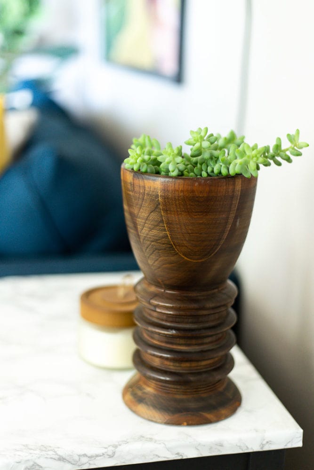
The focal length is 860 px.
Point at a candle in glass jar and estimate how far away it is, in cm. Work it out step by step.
Position in the image: (108, 326)
Opposite edges: (106, 367), (108, 286)
Size in pixels = sqrt((108 - 106)**2 + (367 - 286)**2) = 81 px
Real size ~ 9.3 cm
Distance = focal length * real size / size in pixels = 860 * 9.3 / 81 = 98.7 cm
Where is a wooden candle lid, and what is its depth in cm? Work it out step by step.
Position in the image: (109, 305)
Opposite edges: (80, 305), (136, 306)
Size in pixels = sqrt((136 - 80)**2 + (306 - 305)**2) = 56 px
Real size ~ 6.5 cm
Distance = focal length * real size / size in pixels = 860 * 6.5 / 56 = 99.8 cm
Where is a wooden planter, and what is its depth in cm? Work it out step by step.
Position in the image: (185, 293)
Opposite edges: (181, 423), (189, 178)
Size in pixels = sqrt((189 - 181)**2 + (423 - 178)**2) = 245 px
Real size ~ 24.4 cm
Distance = focal length * real size / size in pixels = 860 * 24.4 / 245 = 85.6 cm
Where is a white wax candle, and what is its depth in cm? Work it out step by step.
Position in the image: (106, 345)
Opposite edges: (78, 334), (132, 355)
Size in pixels = sqrt((132 - 78)**2 + (355 - 334)**2) = 58 px
Real size ~ 6.5 cm
Distance = focal length * real size / size in pixels = 860 * 6.5 / 58 = 96.4 cm
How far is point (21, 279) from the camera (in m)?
1.21
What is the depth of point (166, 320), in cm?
86.6
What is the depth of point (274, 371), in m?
1.04
